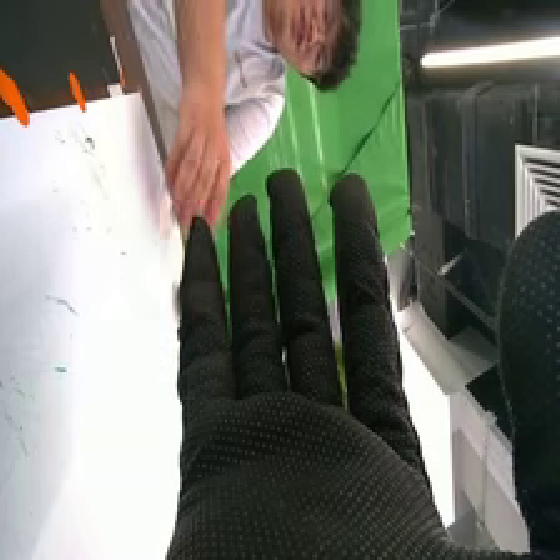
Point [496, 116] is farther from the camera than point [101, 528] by 1.27 m.
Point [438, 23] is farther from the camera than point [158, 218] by 1.31 m.
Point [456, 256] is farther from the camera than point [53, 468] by 1.73 m.
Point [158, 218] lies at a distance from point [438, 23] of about 1.90 m.
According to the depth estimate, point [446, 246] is 1.89 m from the camera.
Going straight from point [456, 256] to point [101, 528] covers 2.14 m.
